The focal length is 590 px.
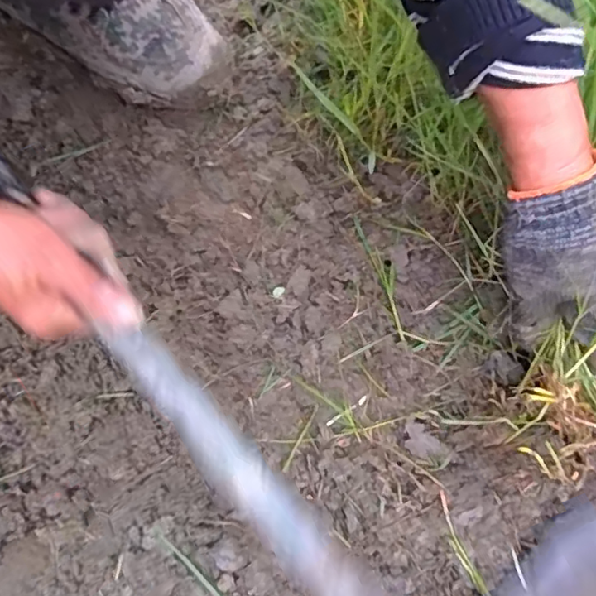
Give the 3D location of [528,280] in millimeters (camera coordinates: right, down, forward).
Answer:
(131, -10, 324)

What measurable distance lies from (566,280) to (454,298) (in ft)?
0.434

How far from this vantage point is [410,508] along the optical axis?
0.365 m

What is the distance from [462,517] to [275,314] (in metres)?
0.197

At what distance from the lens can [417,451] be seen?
14.97 inches

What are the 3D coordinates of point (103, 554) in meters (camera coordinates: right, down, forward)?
(-0.123, 0.164, 0.381)

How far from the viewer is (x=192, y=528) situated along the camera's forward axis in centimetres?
37.4

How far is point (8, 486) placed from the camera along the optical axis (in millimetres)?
443

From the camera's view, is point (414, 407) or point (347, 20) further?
point (347, 20)

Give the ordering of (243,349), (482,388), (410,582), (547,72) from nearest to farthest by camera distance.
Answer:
(547,72) < (410,582) < (482,388) < (243,349)

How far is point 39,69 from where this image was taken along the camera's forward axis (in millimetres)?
522

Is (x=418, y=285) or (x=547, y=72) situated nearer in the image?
(x=547, y=72)

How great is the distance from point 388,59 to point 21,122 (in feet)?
1.037

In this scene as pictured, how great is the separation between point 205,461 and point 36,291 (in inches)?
5.12

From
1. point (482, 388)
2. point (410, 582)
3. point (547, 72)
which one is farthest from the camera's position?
point (482, 388)

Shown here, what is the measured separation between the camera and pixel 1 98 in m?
0.525

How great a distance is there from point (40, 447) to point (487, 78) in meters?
0.396

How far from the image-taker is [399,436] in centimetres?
39.4

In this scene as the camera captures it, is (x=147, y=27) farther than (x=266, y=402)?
Yes

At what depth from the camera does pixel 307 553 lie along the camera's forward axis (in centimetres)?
30.6

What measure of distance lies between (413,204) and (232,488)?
26.6 centimetres

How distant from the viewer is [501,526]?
1.182 ft

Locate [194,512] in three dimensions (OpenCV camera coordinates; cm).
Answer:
(-6.5, 13.7, 37.7)
